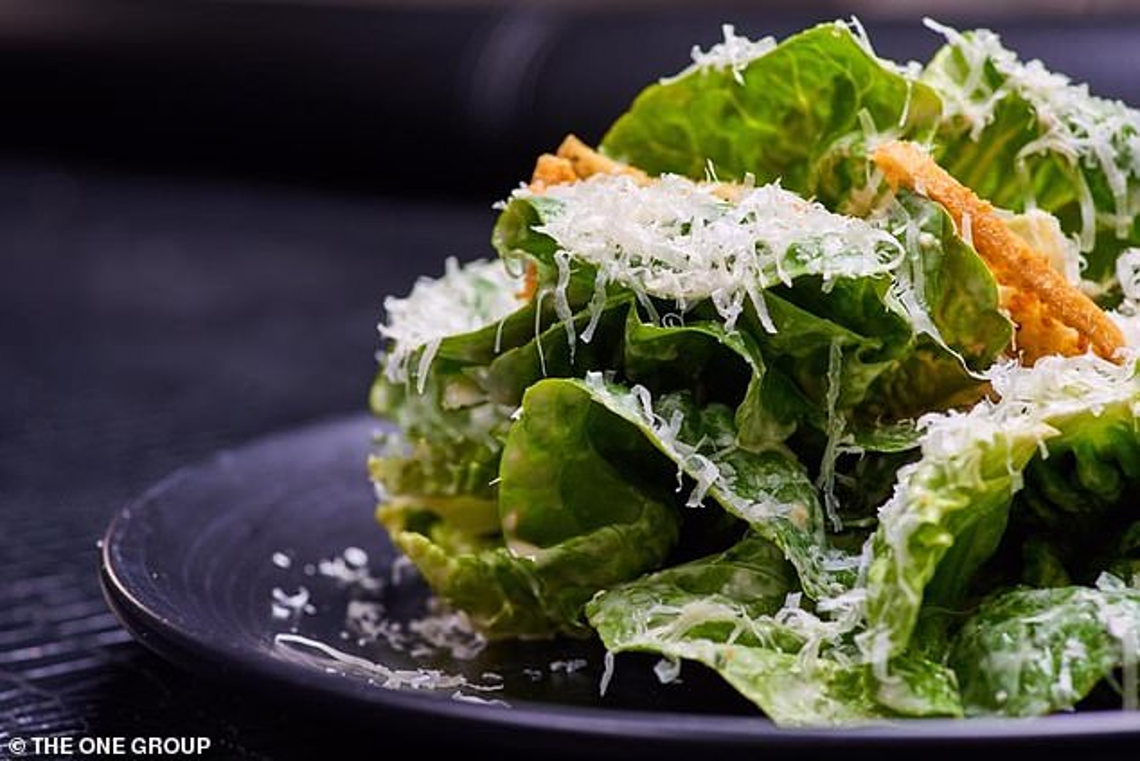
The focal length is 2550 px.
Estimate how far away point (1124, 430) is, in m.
0.382
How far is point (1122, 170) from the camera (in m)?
0.440
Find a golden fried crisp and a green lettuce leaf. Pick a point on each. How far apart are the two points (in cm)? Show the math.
Golden fried crisp: pixel (1009, 263), depth ≈ 40.6 cm
Green lettuce leaf: pixel (759, 641), depth ≈ 37.8 cm
Offset in the image plane ≈ 7.1 cm
Depth offset = 40.6 - 37.8 = 2.8 cm
Total distance = sqrt(offset in the image plane^2 + depth offset^2) = sqrt(7.1^2 + 2.8^2) = 7.6 cm
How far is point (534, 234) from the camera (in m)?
0.409
